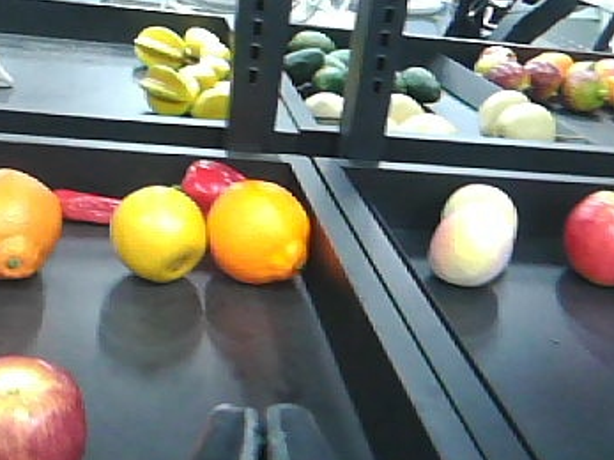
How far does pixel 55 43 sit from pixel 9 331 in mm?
1064

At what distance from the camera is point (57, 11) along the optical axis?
1611 mm

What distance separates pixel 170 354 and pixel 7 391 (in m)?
0.205

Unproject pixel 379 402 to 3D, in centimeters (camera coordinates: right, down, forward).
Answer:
(4.8, 11.5, 58.3)

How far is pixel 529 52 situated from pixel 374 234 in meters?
1.141

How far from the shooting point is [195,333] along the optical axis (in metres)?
0.702

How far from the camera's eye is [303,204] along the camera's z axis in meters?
0.856

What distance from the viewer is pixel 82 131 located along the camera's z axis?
980 mm

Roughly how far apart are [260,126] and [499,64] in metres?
0.779

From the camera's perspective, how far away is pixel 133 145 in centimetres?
91.3

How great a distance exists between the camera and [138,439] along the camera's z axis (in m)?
0.561

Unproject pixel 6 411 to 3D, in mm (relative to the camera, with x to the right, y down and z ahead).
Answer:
(-159, 96, 456)

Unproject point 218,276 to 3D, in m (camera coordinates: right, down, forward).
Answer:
(-0.082, 0.044, 0.803)

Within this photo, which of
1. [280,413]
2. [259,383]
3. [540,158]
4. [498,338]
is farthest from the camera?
[540,158]

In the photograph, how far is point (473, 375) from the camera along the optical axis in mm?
564

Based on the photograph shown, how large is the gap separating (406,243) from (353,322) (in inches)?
11.67

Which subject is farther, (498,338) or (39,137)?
(39,137)

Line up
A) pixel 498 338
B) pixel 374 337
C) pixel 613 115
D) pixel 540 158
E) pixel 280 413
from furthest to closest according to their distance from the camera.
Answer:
pixel 613 115, pixel 540 158, pixel 498 338, pixel 374 337, pixel 280 413

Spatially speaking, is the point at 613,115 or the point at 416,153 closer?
the point at 416,153

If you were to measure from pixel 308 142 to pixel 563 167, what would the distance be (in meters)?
0.321

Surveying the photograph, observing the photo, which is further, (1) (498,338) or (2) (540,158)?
(2) (540,158)

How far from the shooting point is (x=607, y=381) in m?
0.725

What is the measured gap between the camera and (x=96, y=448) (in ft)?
1.792
